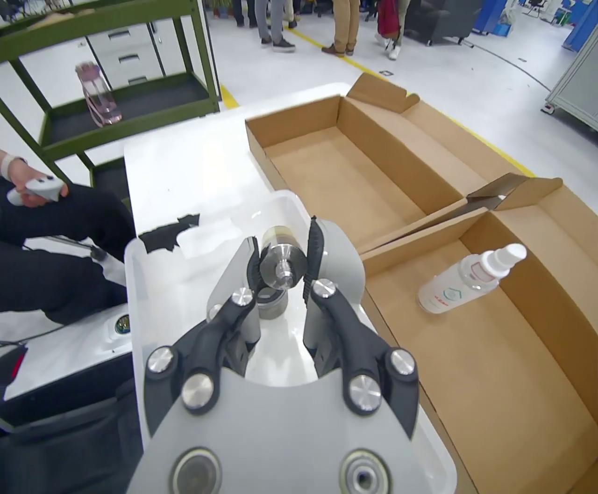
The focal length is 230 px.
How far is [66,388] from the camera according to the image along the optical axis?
0.458m

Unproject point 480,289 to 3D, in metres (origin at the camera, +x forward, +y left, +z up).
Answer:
(0.202, -0.182, -0.049)

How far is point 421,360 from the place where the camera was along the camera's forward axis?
0.250 metres

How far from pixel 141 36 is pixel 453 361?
2147 millimetres

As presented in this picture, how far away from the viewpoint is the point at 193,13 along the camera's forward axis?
0.640 metres

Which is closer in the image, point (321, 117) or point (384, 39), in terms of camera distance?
point (321, 117)

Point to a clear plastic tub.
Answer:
[140, 289]

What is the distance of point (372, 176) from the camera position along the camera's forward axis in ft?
1.344

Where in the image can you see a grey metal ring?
(272, 307)

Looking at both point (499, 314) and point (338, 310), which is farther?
point (499, 314)

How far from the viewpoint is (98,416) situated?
479mm

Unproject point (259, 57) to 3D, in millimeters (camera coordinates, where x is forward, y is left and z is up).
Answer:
(2403, 331, 1984)

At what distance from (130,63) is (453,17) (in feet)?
12.018

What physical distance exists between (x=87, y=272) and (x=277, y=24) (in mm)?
3205

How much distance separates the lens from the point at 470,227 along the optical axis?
0.310 metres

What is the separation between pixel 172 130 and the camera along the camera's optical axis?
513 mm

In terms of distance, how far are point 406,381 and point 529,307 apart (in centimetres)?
34.2

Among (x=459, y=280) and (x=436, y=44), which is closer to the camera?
(x=459, y=280)

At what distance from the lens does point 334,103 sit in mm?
457
